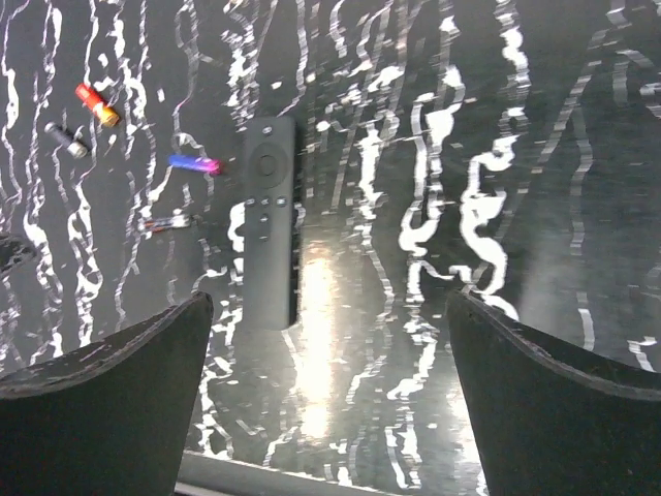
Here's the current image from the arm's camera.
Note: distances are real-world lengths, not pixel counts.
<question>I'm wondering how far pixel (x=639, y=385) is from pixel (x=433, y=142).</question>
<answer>It comes to 220 millimetres.</answer>
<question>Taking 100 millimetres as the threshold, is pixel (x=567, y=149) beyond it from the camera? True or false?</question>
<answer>true</answer>
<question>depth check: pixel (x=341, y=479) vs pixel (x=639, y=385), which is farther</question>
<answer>Pixel (x=341, y=479) is the farther one.</answer>
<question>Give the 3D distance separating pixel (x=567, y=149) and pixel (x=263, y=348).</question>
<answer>Estimated: 244 millimetres.</answer>
